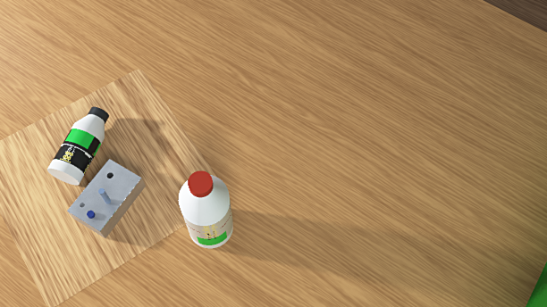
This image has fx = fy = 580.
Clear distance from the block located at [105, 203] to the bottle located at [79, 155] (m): 0.018 metres
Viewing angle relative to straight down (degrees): 26 degrees
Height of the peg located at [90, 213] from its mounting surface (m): 0.006 metres
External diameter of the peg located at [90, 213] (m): 0.010 metres
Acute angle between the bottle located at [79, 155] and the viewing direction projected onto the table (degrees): 18 degrees
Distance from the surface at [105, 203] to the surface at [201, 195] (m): 0.198 metres
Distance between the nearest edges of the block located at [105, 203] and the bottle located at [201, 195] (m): 0.087 metres
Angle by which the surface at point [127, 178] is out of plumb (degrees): 90 degrees
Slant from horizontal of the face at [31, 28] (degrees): 0 degrees
